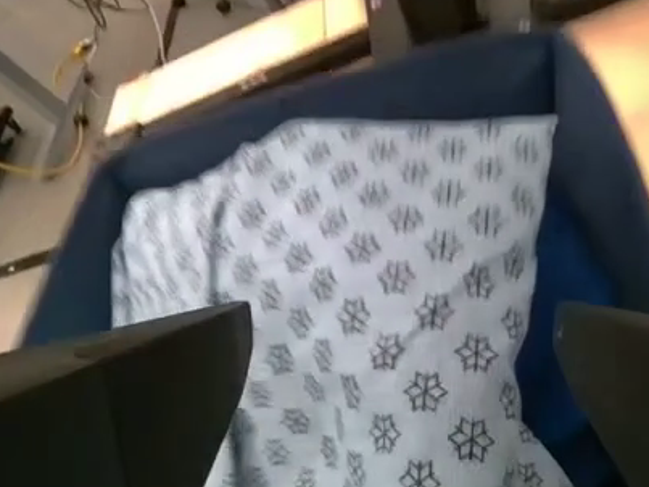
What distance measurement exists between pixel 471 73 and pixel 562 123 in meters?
0.050

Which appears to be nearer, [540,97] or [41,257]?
[540,97]

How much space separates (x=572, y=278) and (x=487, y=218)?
0.055 m

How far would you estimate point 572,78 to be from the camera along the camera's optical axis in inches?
7.55

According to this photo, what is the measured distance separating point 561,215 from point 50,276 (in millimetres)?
252

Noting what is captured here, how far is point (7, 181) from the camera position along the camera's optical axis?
8.405ft

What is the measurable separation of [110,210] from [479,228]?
0.788 feet

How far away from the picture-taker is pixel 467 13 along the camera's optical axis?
1.219 ft

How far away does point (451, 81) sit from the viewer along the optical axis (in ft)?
0.764

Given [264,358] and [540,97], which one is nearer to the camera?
[264,358]

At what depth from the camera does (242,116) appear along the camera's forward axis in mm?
287

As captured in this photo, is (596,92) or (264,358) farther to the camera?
(596,92)

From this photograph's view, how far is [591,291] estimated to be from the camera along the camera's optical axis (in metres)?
0.169

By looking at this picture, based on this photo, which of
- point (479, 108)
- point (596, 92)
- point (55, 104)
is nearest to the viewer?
point (596, 92)

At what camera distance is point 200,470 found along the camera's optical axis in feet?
0.271

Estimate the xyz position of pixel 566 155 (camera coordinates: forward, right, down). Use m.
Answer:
(0.194, 0.093, -0.034)

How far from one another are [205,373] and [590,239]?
14.9 cm

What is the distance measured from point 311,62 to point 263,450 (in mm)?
369

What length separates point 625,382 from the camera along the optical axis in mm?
82

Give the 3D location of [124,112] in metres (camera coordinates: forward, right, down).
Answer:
(0.584, -0.217, -0.144)

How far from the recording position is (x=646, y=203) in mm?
154

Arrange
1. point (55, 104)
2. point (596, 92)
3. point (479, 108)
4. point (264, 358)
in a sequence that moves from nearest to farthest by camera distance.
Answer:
point (264, 358) → point (596, 92) → point (479, 108) → point (55, 104)

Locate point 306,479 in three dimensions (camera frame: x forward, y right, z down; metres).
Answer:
(0.146, -0.005, 0.066)
